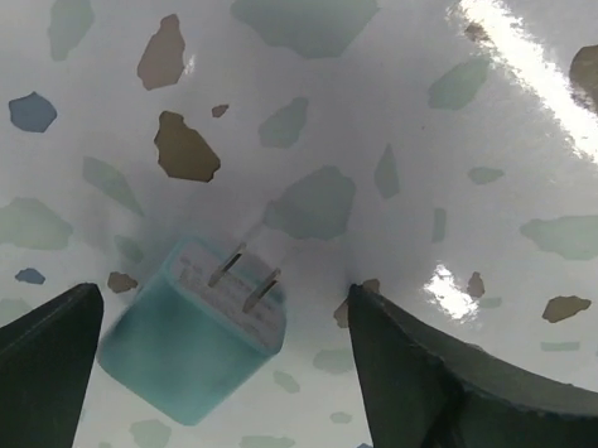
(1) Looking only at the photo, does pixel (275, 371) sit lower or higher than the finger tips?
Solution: Pixel (275, 371) is lower in the photo.
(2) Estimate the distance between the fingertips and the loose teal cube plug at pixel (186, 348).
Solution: 1.9 cm from the fingertips.
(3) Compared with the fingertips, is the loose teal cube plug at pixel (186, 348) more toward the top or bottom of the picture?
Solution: The loose teal cube plug at pixel (186, 348) is nearer the bottom of the picture than the fingertips.
